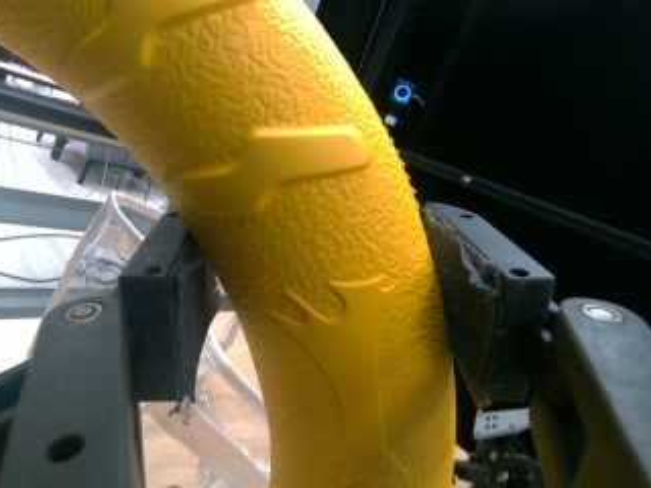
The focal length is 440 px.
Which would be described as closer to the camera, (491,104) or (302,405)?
(302,405)

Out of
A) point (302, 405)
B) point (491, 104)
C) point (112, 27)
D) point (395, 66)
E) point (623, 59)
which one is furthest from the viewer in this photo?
point (395, 66)

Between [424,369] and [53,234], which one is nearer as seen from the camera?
[424,369]

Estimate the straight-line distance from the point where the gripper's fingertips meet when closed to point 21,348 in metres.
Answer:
0.49

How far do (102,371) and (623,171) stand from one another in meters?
1.40

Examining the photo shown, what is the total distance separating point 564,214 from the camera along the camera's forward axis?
123.4 cm

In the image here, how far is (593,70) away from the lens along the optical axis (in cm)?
126.3

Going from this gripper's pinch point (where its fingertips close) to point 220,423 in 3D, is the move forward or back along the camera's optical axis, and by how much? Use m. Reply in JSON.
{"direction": "forward", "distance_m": 0.173}

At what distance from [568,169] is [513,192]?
147 mm

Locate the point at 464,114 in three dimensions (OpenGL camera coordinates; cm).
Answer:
(45.1, 42.2, -148.1)

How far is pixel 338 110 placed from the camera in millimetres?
76

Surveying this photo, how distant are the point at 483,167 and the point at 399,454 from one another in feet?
4.71

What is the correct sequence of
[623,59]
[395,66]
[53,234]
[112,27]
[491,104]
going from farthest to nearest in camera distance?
[53,234] > [395,66] > [491,104] > [623,59] > [112,27]

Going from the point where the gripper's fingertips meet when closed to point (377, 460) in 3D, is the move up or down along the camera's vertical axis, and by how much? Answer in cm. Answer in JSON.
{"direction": "down", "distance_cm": 3.5}

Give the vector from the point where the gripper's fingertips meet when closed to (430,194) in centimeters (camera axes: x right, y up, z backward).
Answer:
(34.2, 17.3, -138.2)

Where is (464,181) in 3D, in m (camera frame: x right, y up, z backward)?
(0.426, 0.192, -1.401)

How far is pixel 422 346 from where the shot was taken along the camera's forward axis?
0.290ft

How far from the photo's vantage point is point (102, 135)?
1088 mm

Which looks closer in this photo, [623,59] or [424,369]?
[424,369]

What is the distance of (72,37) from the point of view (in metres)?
0.07

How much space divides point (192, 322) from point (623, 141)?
139.8cm

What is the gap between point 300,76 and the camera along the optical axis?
7.3 cm

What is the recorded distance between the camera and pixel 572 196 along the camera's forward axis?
4.110 ft

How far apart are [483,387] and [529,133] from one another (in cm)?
142.7

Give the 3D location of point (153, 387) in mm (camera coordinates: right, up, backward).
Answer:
(-32, -27, -80)

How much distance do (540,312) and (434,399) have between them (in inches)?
1.07

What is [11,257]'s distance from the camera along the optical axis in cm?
184.6
